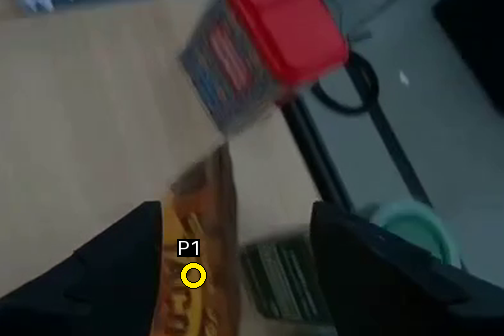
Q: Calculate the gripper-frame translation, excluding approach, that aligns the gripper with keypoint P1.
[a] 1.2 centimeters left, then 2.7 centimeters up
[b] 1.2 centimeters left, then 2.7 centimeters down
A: b
